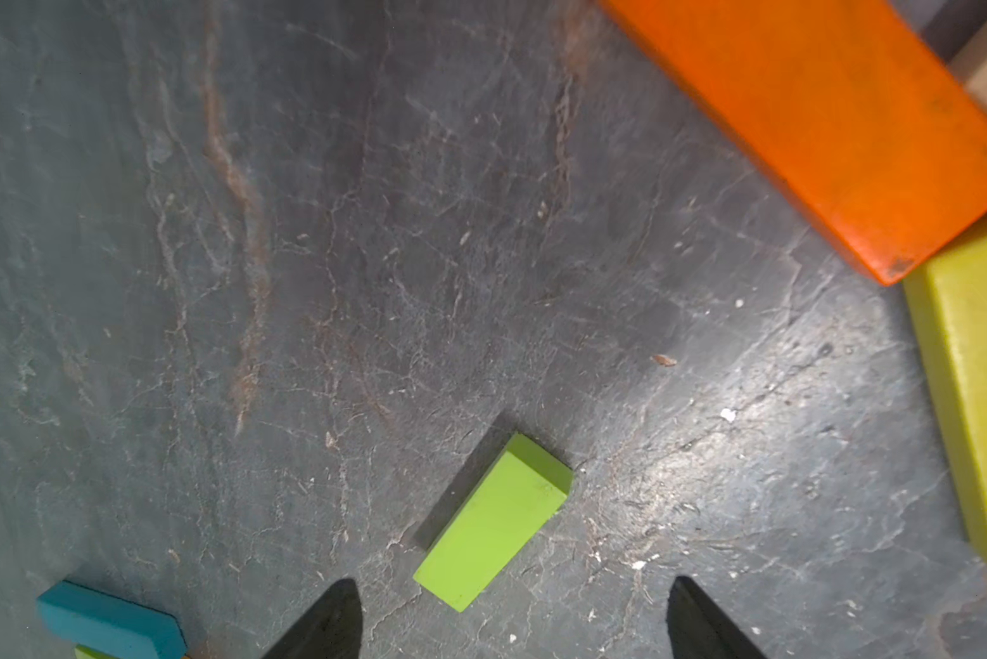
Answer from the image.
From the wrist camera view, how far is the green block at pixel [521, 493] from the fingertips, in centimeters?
~5.0 cm
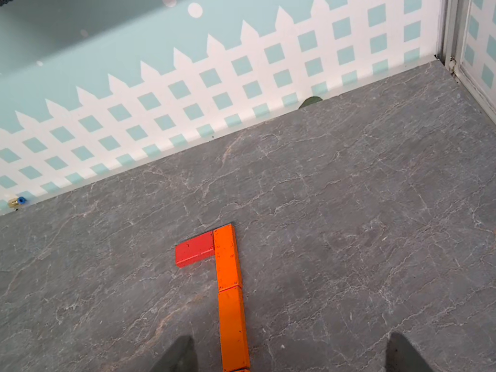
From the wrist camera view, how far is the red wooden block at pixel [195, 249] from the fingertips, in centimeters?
~40.9 cm
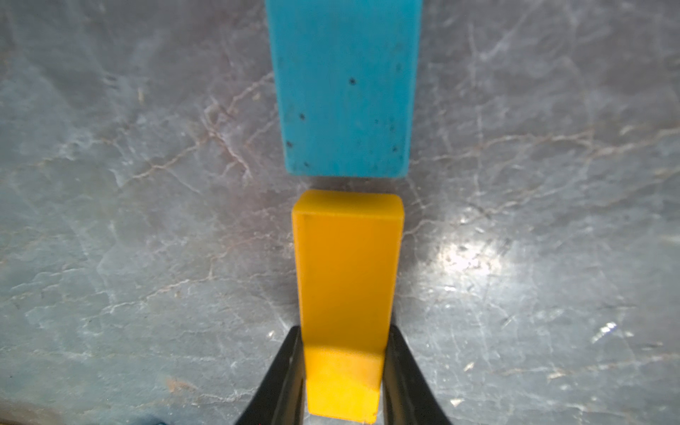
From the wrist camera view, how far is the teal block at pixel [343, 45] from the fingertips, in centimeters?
~9.4 cm
